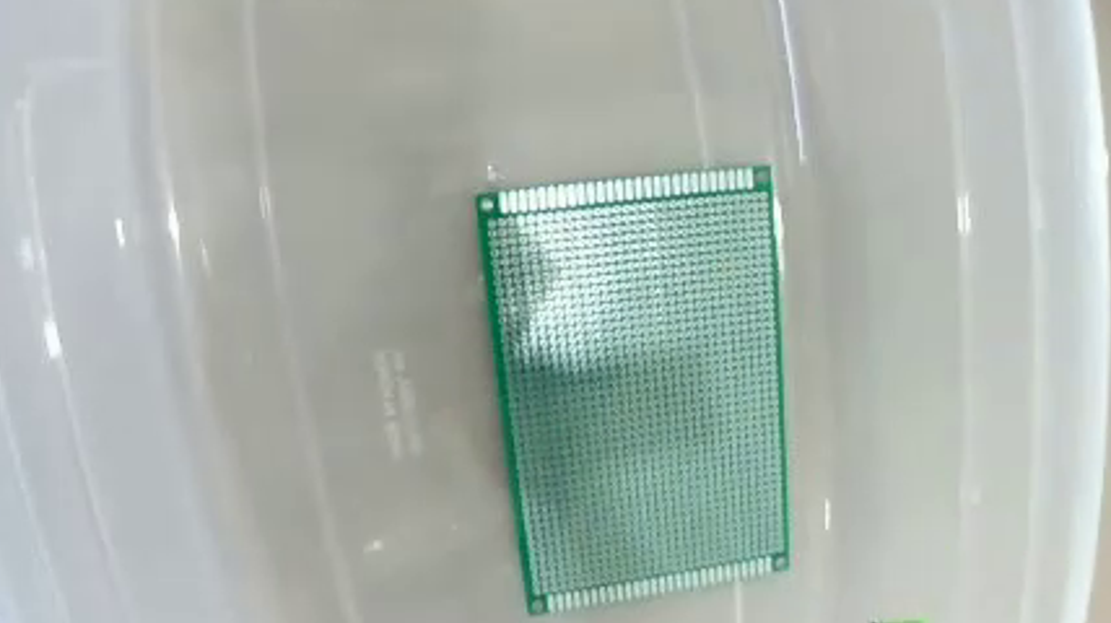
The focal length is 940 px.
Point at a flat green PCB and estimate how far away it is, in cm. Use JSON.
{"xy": [634, 393], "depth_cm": 25.7}
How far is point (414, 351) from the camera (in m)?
0.244
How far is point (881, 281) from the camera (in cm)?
25.3
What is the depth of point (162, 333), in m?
0.231
